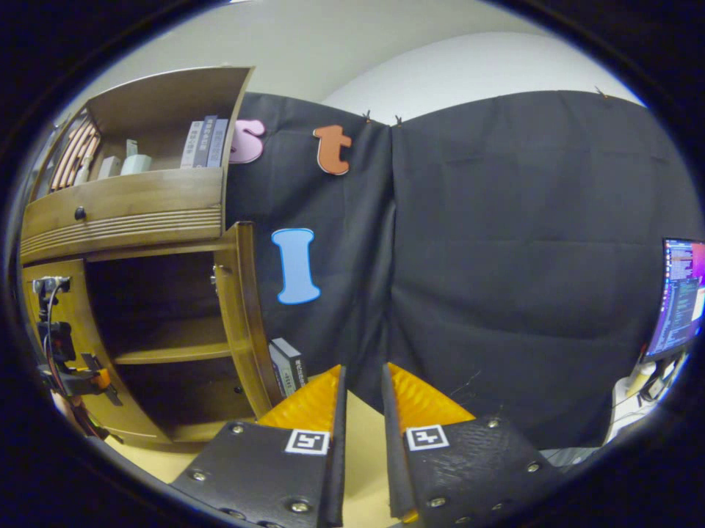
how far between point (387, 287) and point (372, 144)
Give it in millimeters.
approx 791 mm
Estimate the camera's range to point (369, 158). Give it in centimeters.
Roughly 101.5 cm from the viewpoint.
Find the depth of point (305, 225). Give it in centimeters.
88.7 cm or so.
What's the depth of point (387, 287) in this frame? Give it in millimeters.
Roughly 1003 mm.
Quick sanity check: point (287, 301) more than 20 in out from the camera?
yes
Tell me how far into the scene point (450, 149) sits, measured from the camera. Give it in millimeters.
Approximately 749 mm.
